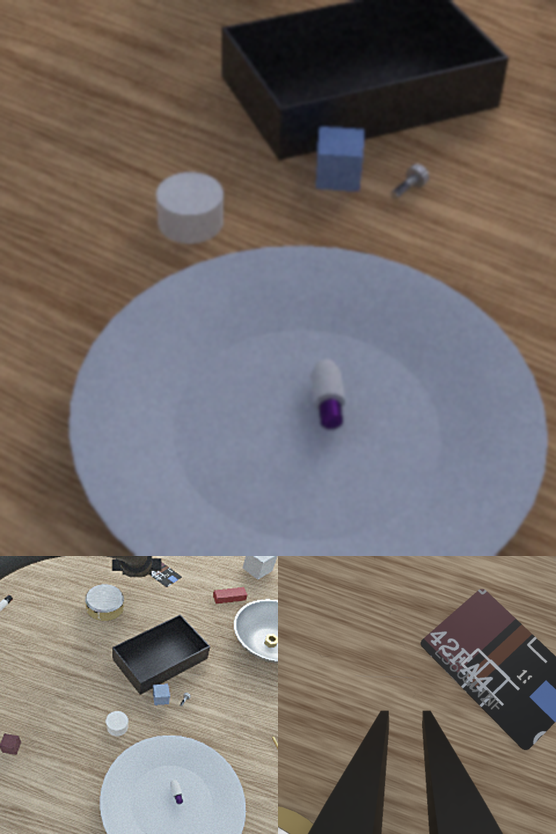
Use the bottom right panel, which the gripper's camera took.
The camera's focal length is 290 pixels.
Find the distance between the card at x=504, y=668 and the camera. Roughly 17.0 cm.
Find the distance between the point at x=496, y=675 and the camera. Roughly 16.9 cm.
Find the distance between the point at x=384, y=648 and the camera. Roughly 16.8 cm.
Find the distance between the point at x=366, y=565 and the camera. Roughly 17.7 cm.
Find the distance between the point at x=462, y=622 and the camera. Roughly 17.4 cm.
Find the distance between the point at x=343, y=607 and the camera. Roughly 17.1 cm.
